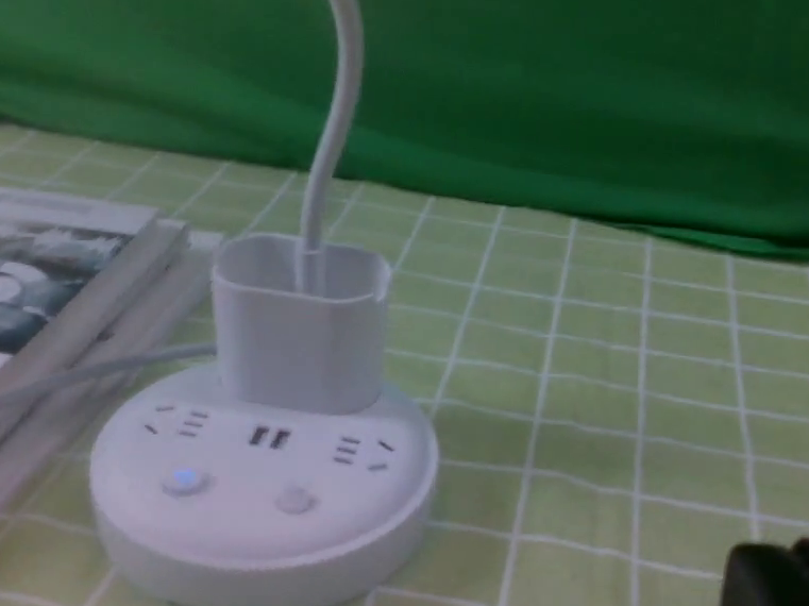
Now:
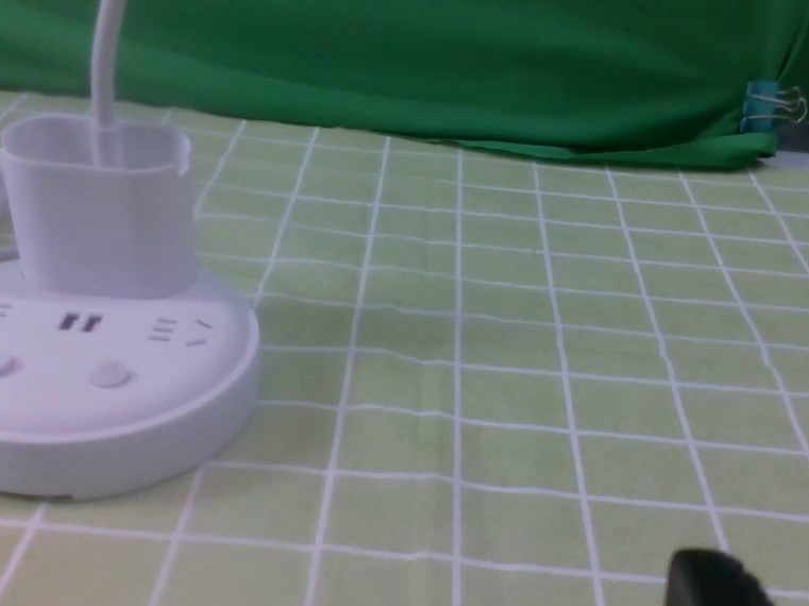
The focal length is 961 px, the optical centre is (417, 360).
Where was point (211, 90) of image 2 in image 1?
[400, 167]
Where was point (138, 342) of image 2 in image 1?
[323, 464]
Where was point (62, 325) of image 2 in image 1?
[252, 440]
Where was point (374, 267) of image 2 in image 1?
[554, 374]
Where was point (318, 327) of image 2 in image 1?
[494, 441]
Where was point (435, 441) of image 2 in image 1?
[610, 586]
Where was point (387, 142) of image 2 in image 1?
[573, 227]
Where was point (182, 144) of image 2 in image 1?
[382, 269]
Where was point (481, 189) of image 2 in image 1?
[668, 286]
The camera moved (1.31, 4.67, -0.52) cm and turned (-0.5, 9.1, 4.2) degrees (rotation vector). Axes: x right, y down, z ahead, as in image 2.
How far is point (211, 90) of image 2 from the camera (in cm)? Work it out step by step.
In image 1: (400, 167)
Lens distortion: small
Corrected for the turn = (400, 167) rotated by (0.5, -9.1, -4.2) degrees = (231, 162)
Disparity in y = 162 − 90 = 72 px
Pixels from centre = 162 − 360 = -198 px
Depth = (focal length × move down − pixels from centre × move ahead) ÷ disparity = (961 × 4.67 − (-198) × (-0.52)) ÷ 72 = (4487.87 − 102.96) ÷ 72 = 4384.91 ÷ 72 = 60.9 cm
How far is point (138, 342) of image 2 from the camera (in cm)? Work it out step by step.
In image 1: (323, 464)
Lens distortion: small
Corrected for the turn = (323, 464) rotated by (0.5, -9.1, -4.2) degrees = (173, 471)
Disparity in y = 471 − 342 = 129 px
Pixels from centre = 471 − 360 = 111 px
Depth = (focal length × move down − pixels from centre × move ahead) ÷ disparity = (961 × 4.67 − 111 × (-0.52)) ÷ 129 = (4487.87 − (-57.72)) ÷ 129 = 4545.59 ÷ 129 = 35.2 cm
